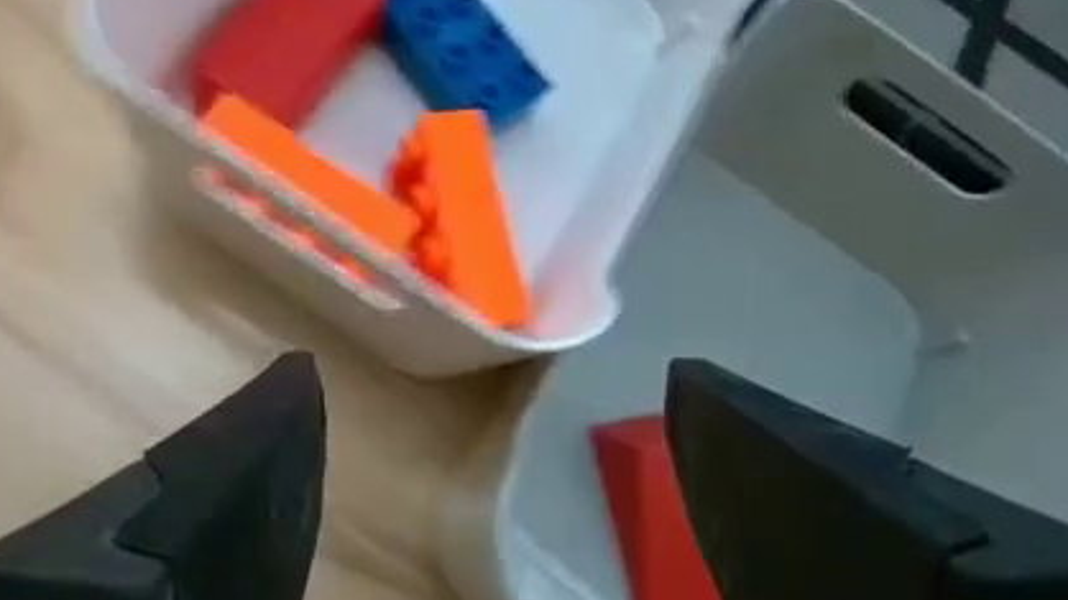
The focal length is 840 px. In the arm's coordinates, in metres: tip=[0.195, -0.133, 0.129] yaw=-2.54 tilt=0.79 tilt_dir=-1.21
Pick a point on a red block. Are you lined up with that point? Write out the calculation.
Red block: at (675, 588)
Spot straight below the gripper: (348, 504)
Gap right in the image ≈ 0.097 m
Gap up in the image ≈ -0.022 m
Image right, in the arm's axes = (cos(yaw), sin(yaw)) = (cos(-2.54), sin(-2.54)) = (-0.824, -0.566)
Image up, in the arm's axes = (-sin(yaw), cos(yaw)) = (0.566, -0.824)
Move = gap right × image right + gap up × image up = 0.097 × (-0.824, -0.566) + (-0.022) × (0.566, -0.824) = (-0.092, -0.037) m
Target = tip + move = (0.195, -0.133) + (-0.092, -0.037) = (0.103, -0.170) m
Distance to move = √((-0.092)² + (-0.037)²) = 0.099 m
Lined up (within 0.02 m)? 0.099 ≥ 0.02, so no
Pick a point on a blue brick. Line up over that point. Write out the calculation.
Blue brick: at (471, 72)
Spot straight below the gripper: (348, 504)
Gap right in the image ≈ 0.031 m
Gap up in the image ≈ 0.133 m
Image right, in the arm's axes = (cos(yaw), sin(yaw)) = (cos(-2.54), sin(-2.54)) = (-0.824, -0.566)
Image up, in the arm's axes = (-sin(yaw), cos(yaw)) = (0.566, -0.824)
Move = gap right × image right + gap up × image up = 0.031 × (-0.824, -0.566) + 0.133 × (0.566, -0.824) = (0.050, -0.127) m
Target = tip + move = (0.195, -0.133) + (0.050, -0.127) = (0.245, -0.260) m
Distance to move = √(0.050² + (-0.127)²) = 0.136 m
Lined up to begin with (within 0.02 m)? 0.136 ≥ 0.02, so no
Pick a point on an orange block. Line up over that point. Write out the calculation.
Orange block: at (443, 164)
Spot straight below the gripper: (348, 504)
Gap right in the image ≈ 0.018 m
Gap up in the image ≈ 0.092 m
Image right, in the arm's axes = (cos(yaw), sin(yaw)) = (cos(-2.54), sin(-2.54)) = (-0.824, -0.566)
Image up, in the arm's axes = (-sin(yaw), cos(yaw)) = (0.566, -0.824)
Move = gap right × image right + gap up × image up = 0.018 × (-0.824, -0.566) + 0.092 × (0.566, -0.824) = (0.037, -0.086) m
Target = tip + move = (0.195, -0.133) + (0.037, -0.086) = (0.232, -0.219) m
Distance to move = √(0.037² + (-0.086)²) = 0.094 m
Lined up to begin with (within 0.02 m)? 0.094 ≥ 0.02, so no
